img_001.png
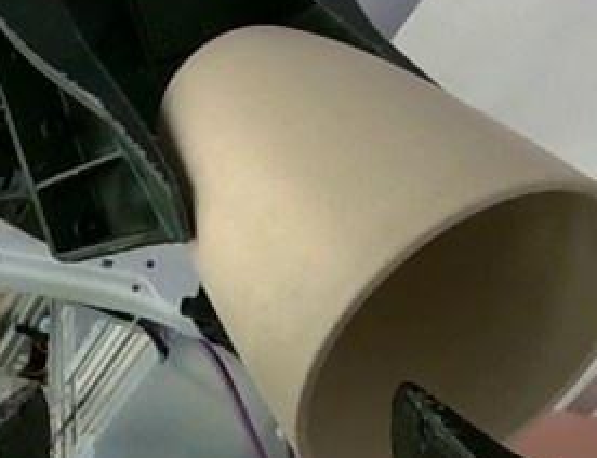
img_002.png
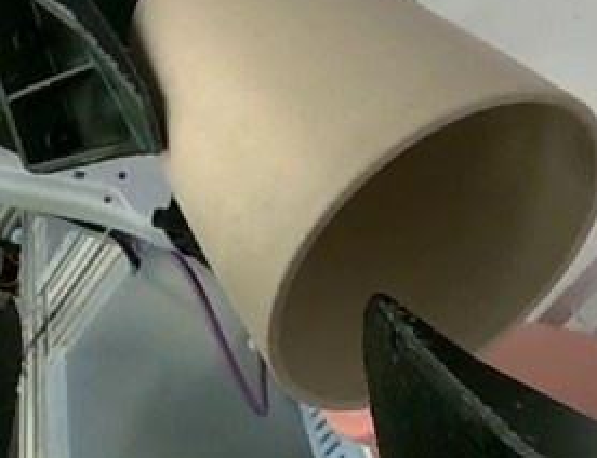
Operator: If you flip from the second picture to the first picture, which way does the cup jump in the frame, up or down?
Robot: down
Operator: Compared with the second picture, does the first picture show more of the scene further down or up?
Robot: up
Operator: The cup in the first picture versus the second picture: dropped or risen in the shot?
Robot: dropped
